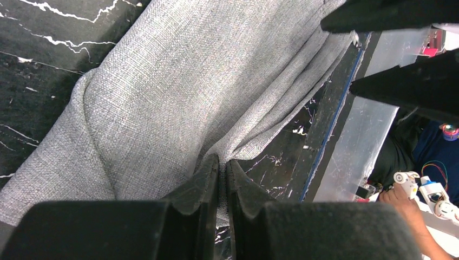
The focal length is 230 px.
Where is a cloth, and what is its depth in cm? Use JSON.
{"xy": [217, 66], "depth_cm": 15.5}
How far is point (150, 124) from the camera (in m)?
0.133
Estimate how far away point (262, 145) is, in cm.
16.1
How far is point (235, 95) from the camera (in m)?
0.174
